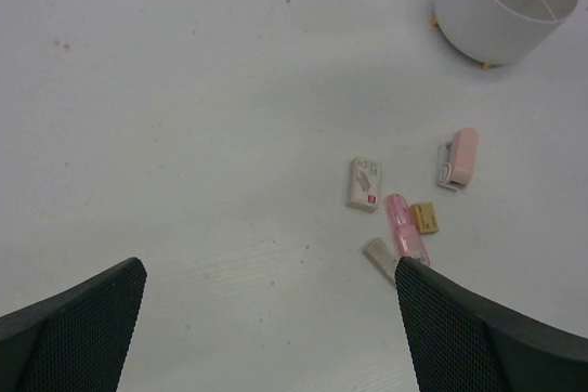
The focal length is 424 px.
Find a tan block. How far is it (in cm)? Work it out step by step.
Location: (425, 218)
Endpoints: (420, 204), (430, 233)
Apparent span = sqrt((430 - 420)^2 + (233 - 204)^2) = 31 px
Physical span ≈ 3.3 cm
Distance from the camera = focal length * physical span / apparent span = 424 * 3.3 / 31 = 45.1 cm
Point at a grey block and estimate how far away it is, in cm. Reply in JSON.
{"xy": [379, 259], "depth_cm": 42.1}
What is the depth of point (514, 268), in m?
0.463
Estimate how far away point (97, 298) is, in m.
0.114
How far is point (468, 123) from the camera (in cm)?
51.5
